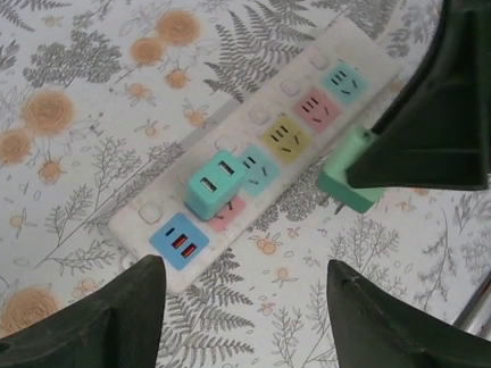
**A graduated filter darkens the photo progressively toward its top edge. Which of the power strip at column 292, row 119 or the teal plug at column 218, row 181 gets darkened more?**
The power strip.

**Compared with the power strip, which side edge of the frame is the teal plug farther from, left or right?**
Right.

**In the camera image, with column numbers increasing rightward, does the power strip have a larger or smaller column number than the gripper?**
Larger.

